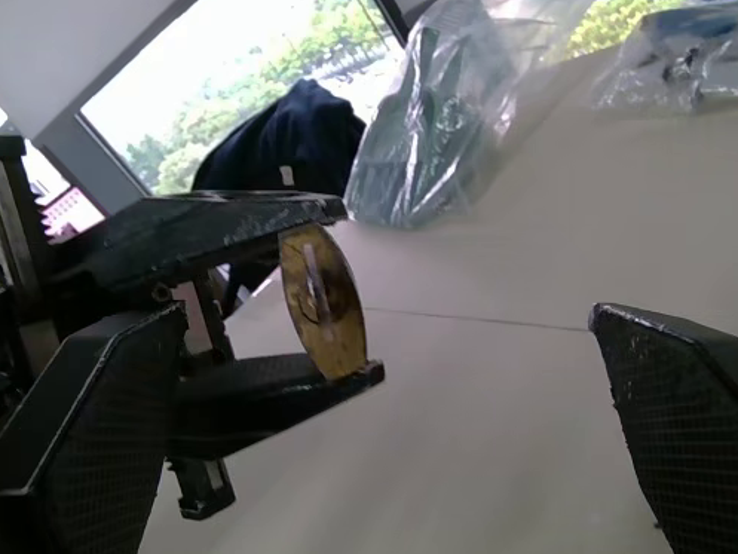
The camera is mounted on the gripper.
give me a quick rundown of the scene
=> A black gripper-like mechanism on the left has a yellowish-brown oval piece between its jaws, with more black jaws at the left and right edges. Behind it are clear plastic bags and a dark cloth item, with windows showing greenery outside.
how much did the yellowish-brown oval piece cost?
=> Can't tell the cost of that piece from a photo.
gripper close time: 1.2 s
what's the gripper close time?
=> 1.2 s
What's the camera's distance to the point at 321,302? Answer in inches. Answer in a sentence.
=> The distance between the lens and the point at 321,302 is 4.2 inches.
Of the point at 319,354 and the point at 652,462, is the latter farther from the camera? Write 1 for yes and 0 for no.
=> 0
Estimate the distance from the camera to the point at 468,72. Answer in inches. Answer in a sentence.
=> Seen from the camera, the point at 468,72 lies at a depth of 20.8 inches.
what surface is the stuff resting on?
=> A pale, smooth tabletop
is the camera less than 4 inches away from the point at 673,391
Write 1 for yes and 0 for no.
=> 1
